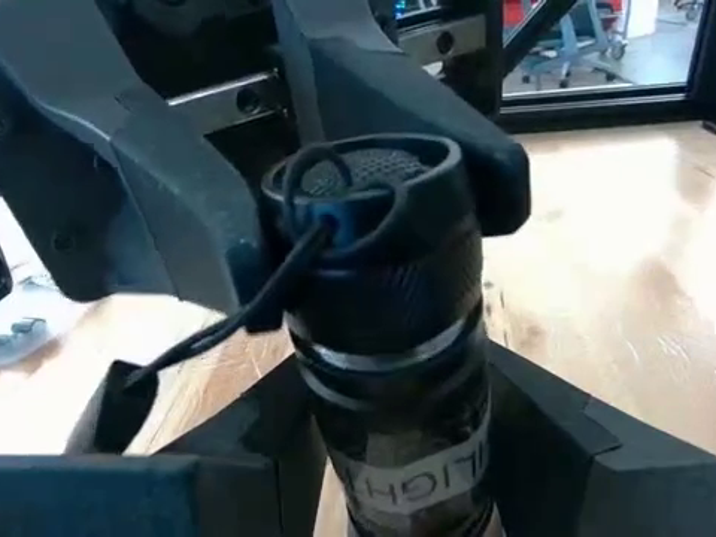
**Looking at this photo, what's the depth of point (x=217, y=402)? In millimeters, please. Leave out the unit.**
218

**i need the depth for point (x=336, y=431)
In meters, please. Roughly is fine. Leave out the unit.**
0.07

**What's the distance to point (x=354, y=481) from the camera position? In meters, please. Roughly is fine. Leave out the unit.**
0.08

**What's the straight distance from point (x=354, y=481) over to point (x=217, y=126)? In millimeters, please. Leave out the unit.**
94

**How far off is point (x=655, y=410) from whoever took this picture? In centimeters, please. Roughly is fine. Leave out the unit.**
19

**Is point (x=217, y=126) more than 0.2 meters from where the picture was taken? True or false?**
False

